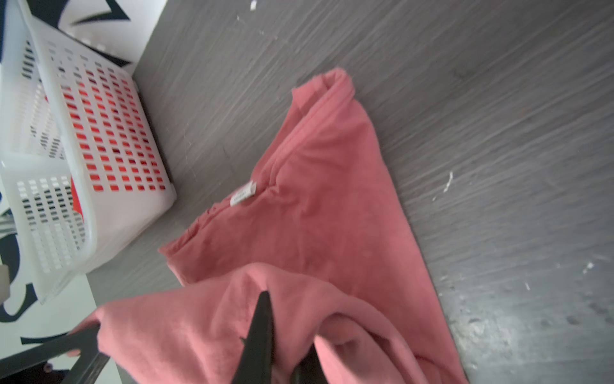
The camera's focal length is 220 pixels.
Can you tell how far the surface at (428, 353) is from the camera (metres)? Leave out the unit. 0.146
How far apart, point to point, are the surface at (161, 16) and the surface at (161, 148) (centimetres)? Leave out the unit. 15.2
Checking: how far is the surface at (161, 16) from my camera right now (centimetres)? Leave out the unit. 26.8
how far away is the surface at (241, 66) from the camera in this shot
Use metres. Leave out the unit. 0.210
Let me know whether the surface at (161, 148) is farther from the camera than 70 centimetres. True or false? false
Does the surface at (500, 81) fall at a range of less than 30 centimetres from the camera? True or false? true
